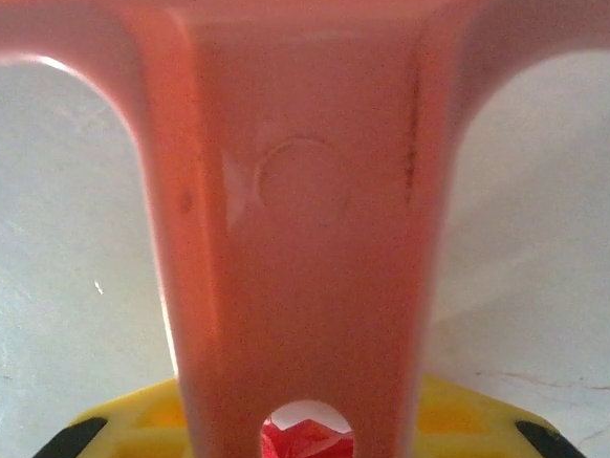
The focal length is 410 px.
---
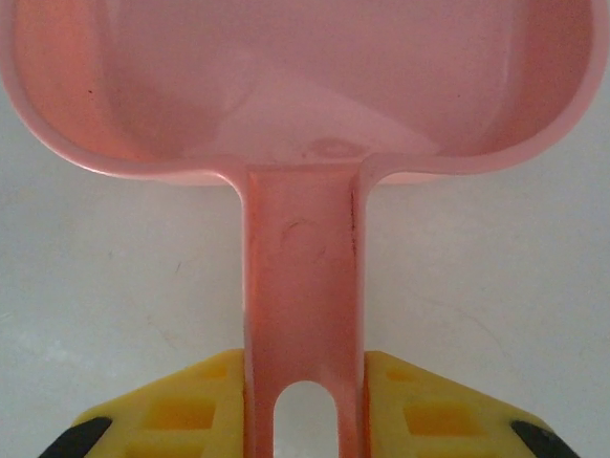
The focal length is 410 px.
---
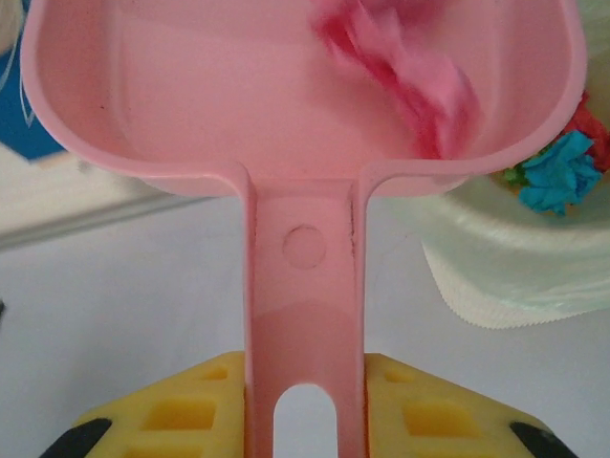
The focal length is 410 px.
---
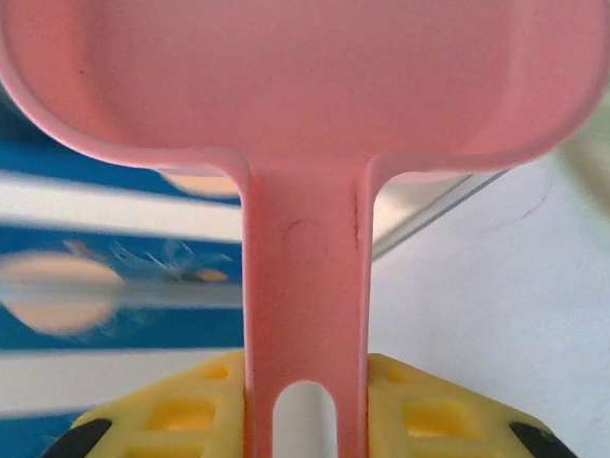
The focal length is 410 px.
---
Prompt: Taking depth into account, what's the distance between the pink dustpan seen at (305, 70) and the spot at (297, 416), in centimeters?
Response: 96.9 cm

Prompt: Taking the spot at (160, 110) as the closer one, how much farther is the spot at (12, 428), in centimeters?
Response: 61.1 cm

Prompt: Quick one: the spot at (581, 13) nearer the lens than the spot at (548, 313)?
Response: yes

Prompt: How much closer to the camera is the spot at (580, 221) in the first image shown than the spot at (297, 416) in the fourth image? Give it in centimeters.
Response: 88.5 cm

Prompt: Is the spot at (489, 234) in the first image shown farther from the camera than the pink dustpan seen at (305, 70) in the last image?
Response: no

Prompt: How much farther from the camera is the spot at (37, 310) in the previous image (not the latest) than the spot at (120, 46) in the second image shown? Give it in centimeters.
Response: 48.7 cm

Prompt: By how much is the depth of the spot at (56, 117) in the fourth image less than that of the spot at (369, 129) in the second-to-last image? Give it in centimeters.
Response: 5.1 cm

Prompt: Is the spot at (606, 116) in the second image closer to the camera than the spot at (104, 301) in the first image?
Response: no

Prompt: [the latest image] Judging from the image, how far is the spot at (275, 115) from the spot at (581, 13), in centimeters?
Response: 8.0 cm

